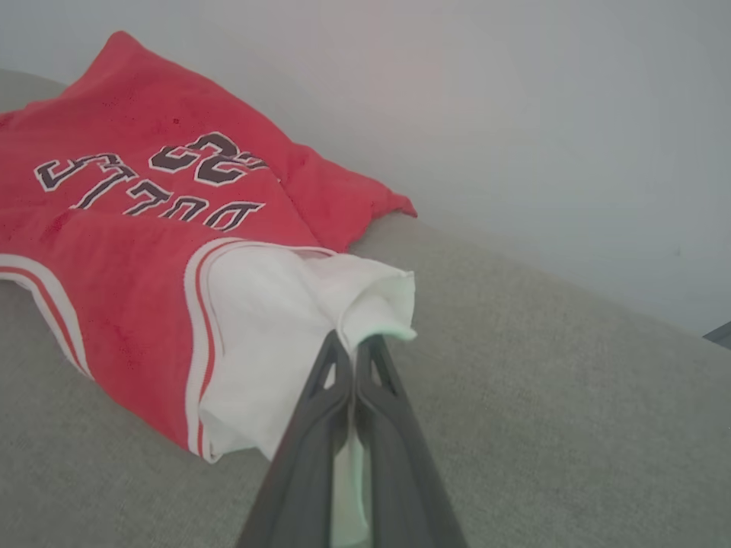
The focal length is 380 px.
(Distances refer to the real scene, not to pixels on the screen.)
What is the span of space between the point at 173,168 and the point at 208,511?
23.6 centimetres

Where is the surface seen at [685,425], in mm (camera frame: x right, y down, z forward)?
(205, 97, 246)

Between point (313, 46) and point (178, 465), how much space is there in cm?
37.1

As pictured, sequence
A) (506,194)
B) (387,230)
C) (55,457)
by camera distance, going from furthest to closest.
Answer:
1. (506,194)
2. (387,230)
3. (55,457)

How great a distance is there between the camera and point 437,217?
18.14 inches

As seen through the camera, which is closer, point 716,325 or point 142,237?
point 142,237

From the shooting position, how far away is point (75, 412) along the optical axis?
21.8cm

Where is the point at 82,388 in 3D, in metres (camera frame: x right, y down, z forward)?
(-0.177, 0.072, 0.225)

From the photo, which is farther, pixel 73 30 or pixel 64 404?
pixel 73 30

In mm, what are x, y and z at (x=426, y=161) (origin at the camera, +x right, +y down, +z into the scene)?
(66, -120, 410)

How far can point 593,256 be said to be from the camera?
0.415 m

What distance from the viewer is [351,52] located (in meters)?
0.356

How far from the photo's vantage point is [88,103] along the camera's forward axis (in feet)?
0.989

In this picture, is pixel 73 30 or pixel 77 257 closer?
pixel 77 257

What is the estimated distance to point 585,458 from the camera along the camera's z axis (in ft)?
0.740

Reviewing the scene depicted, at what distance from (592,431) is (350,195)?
225mm

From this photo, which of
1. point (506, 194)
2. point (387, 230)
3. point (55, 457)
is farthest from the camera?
point (506, 194)

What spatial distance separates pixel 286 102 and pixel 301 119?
24 mm

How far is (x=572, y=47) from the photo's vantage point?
11.25 inches

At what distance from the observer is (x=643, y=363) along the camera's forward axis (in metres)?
0.271

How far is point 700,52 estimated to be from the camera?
10.13 inches

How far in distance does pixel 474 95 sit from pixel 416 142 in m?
0.075

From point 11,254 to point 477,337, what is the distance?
305 millimetres
